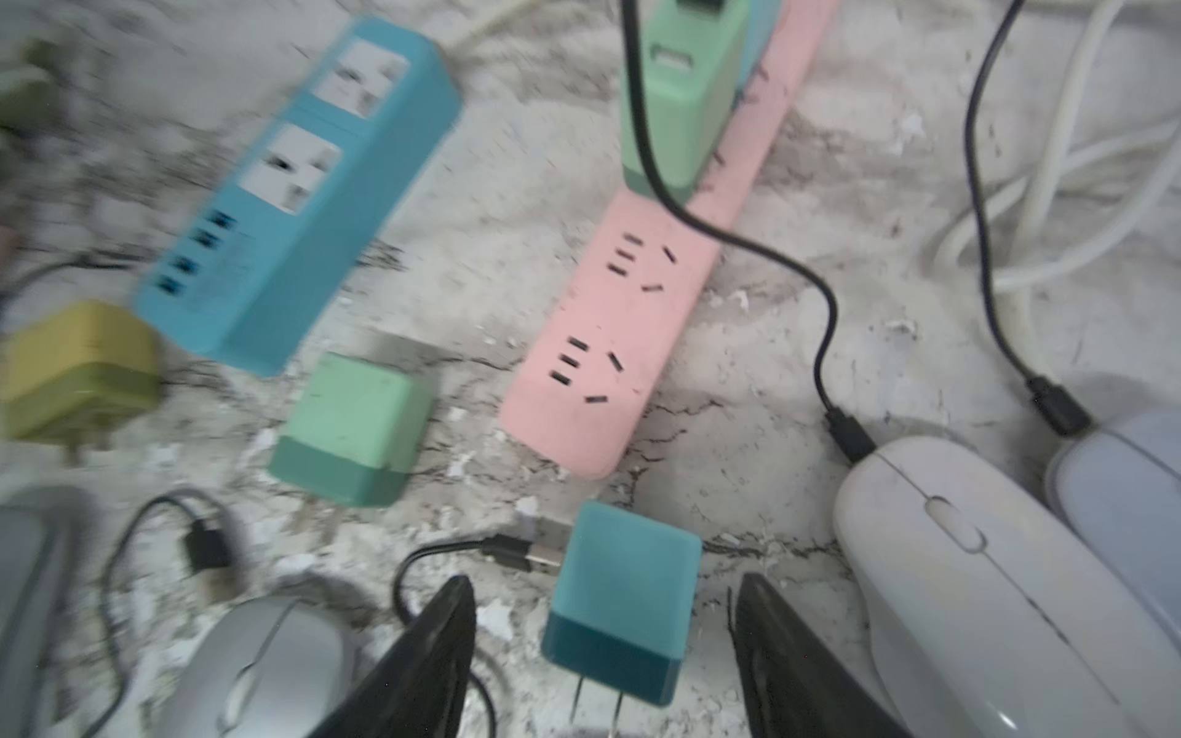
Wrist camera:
shallower of the teal adapter near [619, 595] and the small plug near [850, 437]: the teal adapter
true width of the teal adapter near [619, 595]: 40 millimetres
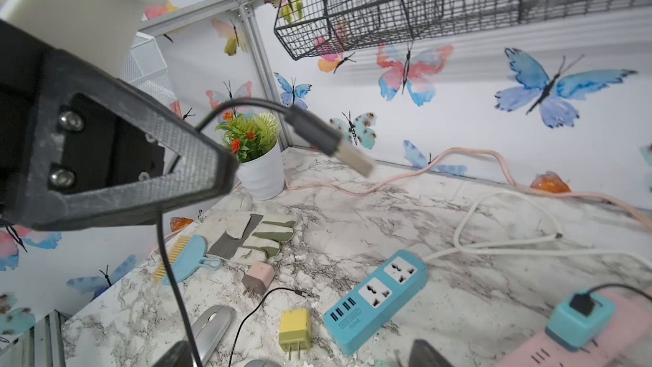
true width of the yellow charger near [294, 327]: 45 millimetres
